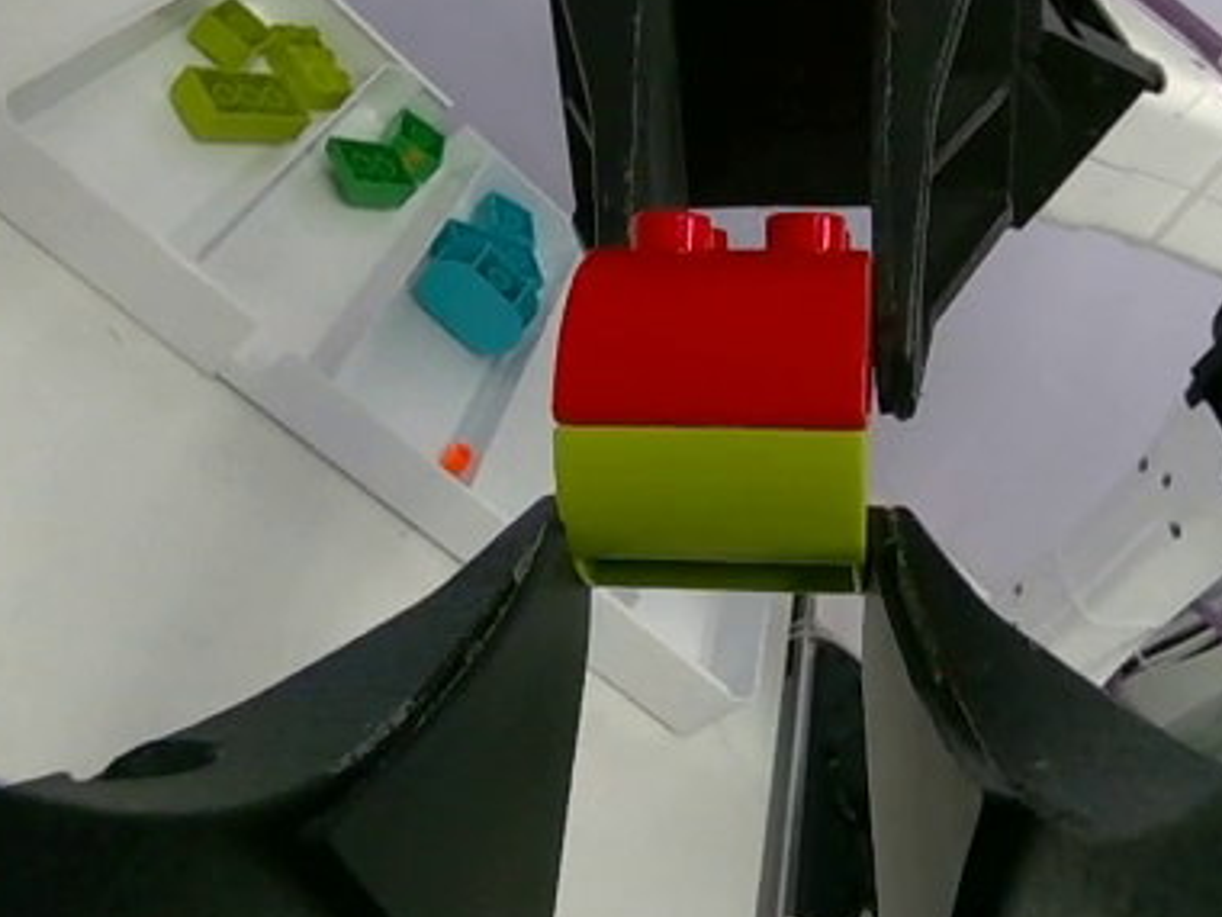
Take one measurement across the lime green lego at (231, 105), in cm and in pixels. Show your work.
True size ≈ 6.8 cm
Opposite edges: (171, 102), (302, 110)
Size in pixels = √((302 - 171)² + (110 - 102)²) = 131 px
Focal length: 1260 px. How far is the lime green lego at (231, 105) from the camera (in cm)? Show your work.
Depth = focal length · true size / size in pixels = 1260 · 6.8 / 131 = 65.4 cm
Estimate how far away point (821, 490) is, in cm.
12.5
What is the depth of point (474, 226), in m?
0.727
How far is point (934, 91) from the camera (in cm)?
17.6
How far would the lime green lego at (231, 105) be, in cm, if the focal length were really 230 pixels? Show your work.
Depth = focal length · true size / size in pixels = 230 · 6.8 / 131 = 11.9 cm
